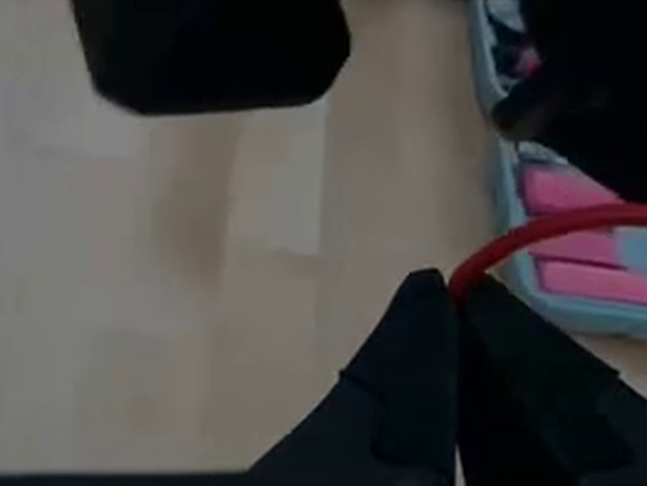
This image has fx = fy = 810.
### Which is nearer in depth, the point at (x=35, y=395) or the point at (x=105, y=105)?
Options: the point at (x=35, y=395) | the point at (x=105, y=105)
the point at (x=35, y=395)

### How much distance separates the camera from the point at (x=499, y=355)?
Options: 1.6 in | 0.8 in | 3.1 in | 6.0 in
3.1 in

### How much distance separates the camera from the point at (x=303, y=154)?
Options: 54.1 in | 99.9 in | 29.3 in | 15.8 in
15.8 in

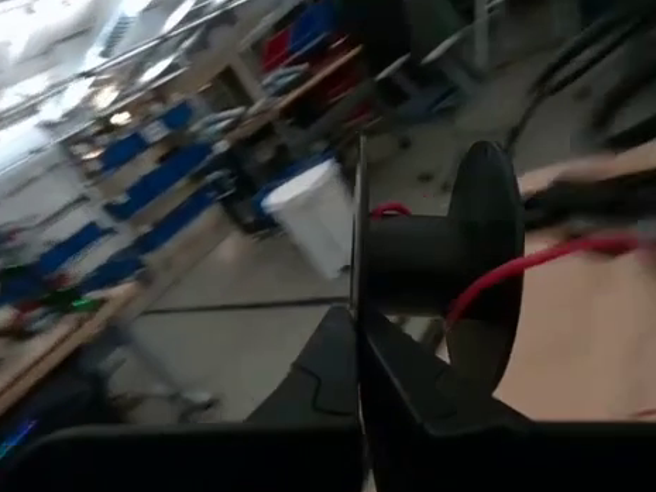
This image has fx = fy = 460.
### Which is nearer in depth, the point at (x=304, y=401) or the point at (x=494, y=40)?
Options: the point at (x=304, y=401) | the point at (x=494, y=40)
the point at (x=304, y=401)

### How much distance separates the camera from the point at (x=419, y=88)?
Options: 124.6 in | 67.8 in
124.6 in

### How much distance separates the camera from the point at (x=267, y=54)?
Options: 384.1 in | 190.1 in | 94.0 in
190.1 in

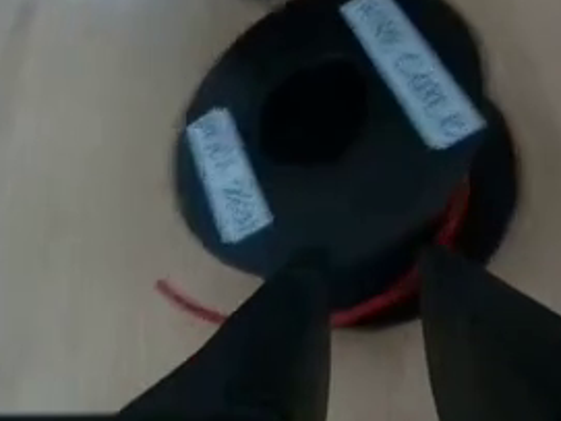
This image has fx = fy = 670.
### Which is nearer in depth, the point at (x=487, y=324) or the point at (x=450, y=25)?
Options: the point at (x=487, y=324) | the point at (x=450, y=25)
the point at (x=487, y=324)

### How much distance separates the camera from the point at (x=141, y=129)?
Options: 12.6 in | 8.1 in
8.1 in

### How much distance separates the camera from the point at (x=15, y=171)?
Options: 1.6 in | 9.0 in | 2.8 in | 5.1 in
9.0 in

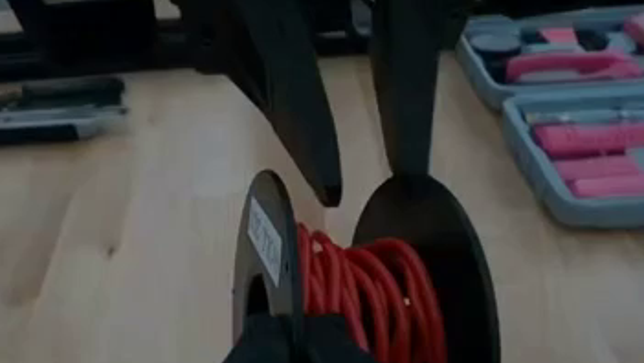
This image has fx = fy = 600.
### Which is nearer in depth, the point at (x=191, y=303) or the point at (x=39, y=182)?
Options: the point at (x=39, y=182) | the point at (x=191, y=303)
the point at (x=191, y=303)

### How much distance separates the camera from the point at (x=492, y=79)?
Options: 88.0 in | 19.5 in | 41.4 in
19.5 in

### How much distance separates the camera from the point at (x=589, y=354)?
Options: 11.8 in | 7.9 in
11.8 in

